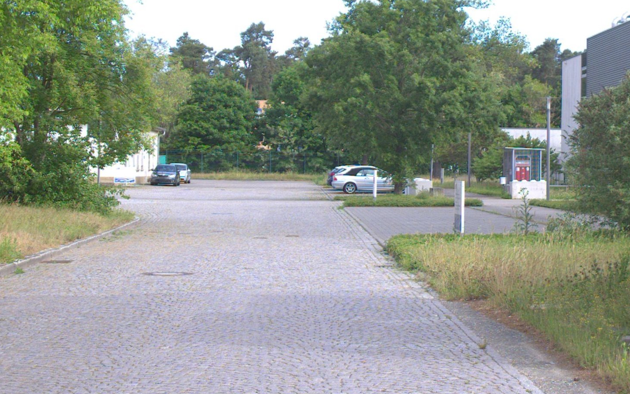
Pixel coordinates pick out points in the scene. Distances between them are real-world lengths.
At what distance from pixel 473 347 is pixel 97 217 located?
2105cm

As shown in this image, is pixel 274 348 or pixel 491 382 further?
pixel 274 348

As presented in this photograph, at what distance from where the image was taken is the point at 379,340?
41.5ft

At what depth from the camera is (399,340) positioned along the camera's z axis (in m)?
12.6

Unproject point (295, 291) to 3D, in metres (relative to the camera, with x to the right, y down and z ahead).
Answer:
(-0.23, 1.09, 17.33)

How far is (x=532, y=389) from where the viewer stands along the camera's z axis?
9.99m

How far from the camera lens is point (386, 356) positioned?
11.6 metres

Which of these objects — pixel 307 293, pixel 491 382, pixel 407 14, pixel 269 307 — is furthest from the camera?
pixel 407 14

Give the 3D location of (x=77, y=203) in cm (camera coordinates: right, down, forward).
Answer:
(-588, 16, 3680)

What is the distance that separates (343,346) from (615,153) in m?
16.3

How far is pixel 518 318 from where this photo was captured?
14.4 metres

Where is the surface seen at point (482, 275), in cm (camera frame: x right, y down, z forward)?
(196, 91, 1737)

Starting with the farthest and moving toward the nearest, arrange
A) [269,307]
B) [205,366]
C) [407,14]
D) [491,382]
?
[407,14] → [269,307] → [205,366] → [491,382]

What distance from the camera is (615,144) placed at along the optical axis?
27.7 meters

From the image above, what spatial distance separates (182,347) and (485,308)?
176 inches

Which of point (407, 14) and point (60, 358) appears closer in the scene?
point (60, 358)

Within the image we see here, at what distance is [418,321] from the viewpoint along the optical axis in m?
14.1

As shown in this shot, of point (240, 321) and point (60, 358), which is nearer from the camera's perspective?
point (60, 358)

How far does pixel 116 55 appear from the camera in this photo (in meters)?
36.4

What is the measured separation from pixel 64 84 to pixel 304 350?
24.7m

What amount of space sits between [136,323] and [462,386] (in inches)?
183

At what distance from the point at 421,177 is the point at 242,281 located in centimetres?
4735

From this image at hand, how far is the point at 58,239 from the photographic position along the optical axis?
26095 mm
